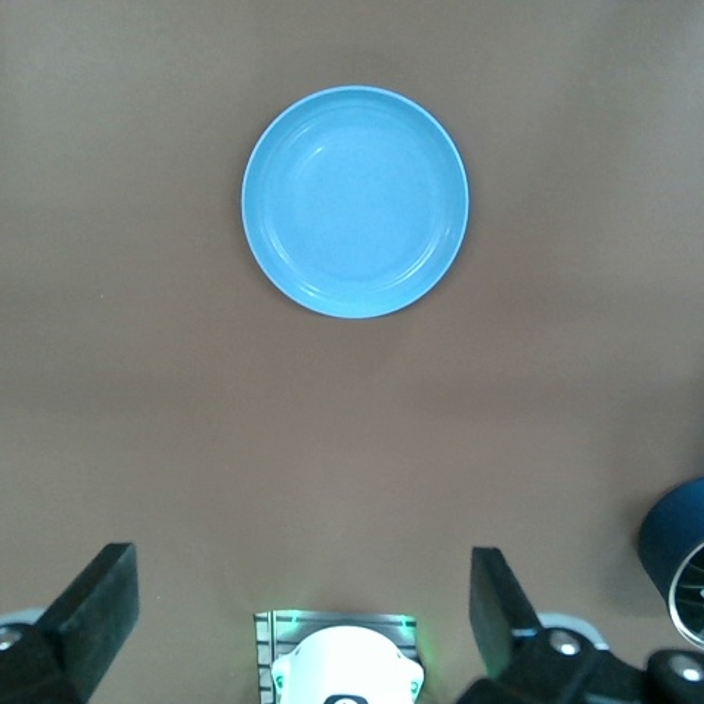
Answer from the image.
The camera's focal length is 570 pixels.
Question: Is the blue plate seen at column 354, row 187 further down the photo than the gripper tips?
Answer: No.

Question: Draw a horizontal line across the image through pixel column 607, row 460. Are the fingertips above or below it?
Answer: Below.

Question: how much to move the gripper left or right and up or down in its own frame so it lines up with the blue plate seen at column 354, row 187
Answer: 2.1 centimeters to the right / 16.9 centimeters up.

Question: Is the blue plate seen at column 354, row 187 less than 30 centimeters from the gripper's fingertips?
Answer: No.

